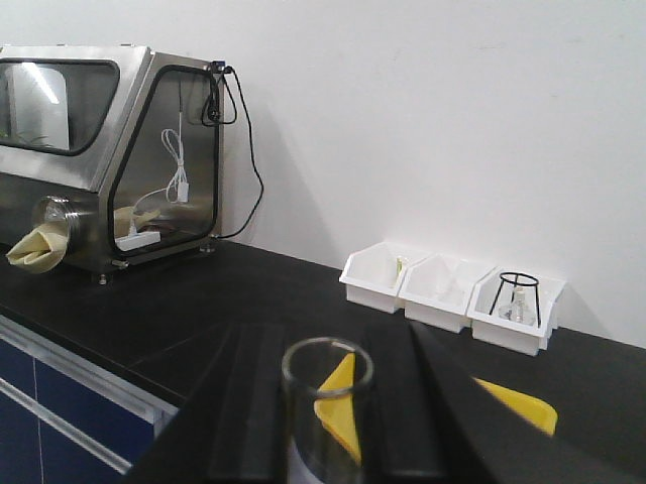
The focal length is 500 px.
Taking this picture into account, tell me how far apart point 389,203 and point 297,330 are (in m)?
0.484

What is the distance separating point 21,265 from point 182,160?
482mm

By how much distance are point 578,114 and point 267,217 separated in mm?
916

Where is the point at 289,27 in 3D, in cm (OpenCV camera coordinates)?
(-9.6, -57.2, 145.9)

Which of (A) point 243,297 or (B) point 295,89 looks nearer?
(A) point 243,297

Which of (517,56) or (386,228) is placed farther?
(386,228)

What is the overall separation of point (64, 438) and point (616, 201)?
1274 millimetres

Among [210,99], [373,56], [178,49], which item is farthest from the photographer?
[178,49]

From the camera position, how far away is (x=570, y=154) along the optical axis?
1117 mm

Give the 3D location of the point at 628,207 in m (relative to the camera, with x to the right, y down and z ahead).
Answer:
(0.649, -0.037, 1.073)

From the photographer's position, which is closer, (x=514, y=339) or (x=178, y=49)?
(x=514, y=339)

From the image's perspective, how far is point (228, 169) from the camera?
1.660 meters

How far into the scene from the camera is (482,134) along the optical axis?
1212 millimetres

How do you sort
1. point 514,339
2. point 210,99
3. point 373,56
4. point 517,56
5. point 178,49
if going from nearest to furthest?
point 514,339
point 517,56
point 373,56
point 210,99
point 178,49

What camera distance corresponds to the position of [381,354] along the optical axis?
101 mm

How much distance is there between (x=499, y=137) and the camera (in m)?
1.193

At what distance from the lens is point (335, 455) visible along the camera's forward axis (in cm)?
9.8

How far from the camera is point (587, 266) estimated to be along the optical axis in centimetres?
113.1

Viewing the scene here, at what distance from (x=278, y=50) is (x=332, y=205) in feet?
1.598

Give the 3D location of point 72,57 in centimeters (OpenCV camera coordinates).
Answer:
(-65.7, -43.9, 132.9)

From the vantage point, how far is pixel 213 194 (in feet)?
5.020

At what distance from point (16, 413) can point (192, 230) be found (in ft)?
2.055

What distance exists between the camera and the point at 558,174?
1136mm
